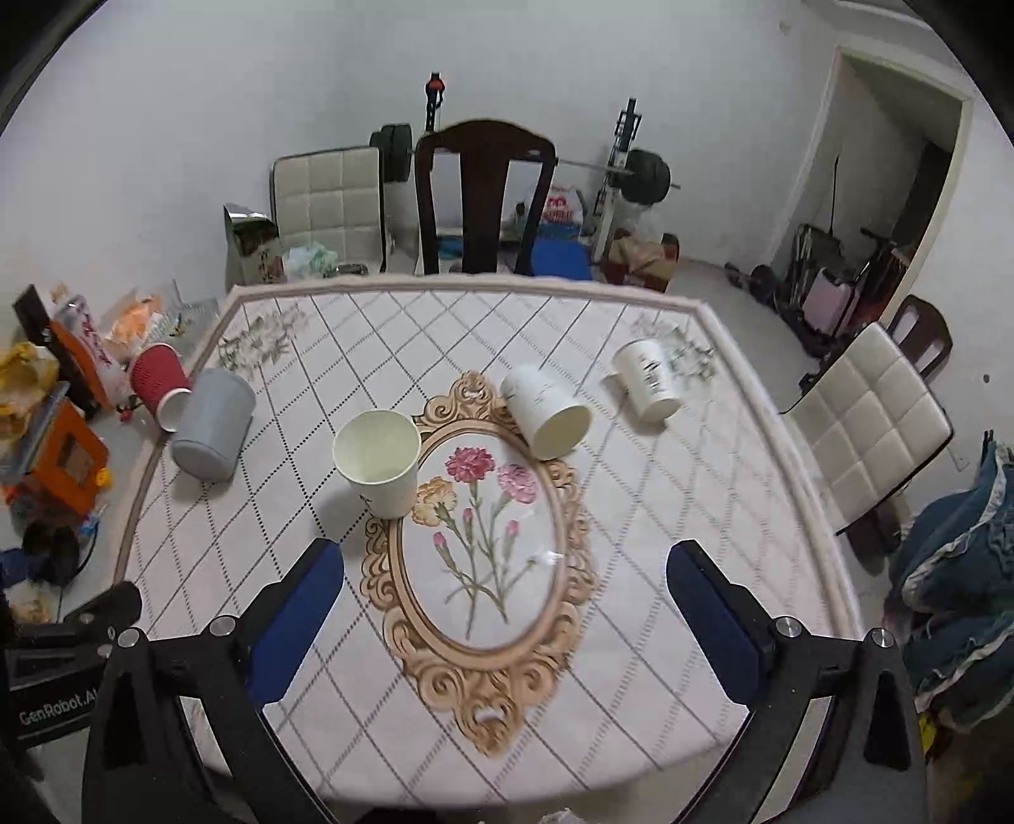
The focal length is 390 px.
- Which has the larger depth value, the table at [633, 728] or the grey cup at [213, 423]? Answer in a sentence.
- Of the table at [633, 728] and the grey cup at [213, 423], the one farther from the camera is the grey cup.
- Determine the length of the white mug at [648, 379]. Answer in a sentence.
- Measured end to end, the white mug at [648, 379] is approximately 104 millimeters.
- What distance is there between the grey cup at [213, 423] and the white mug at [648, 379]? Answer in a sentence.
- The distance of the grey cup at [213, 423] from the white mug at [648, 379] is about 465 millimeters.
- In this picture, how far from the camera is the white mug at [648, 379]? Answer in a sentence.
- The white mug at [648, 379] has a depth from the camera of 421 millimeters.
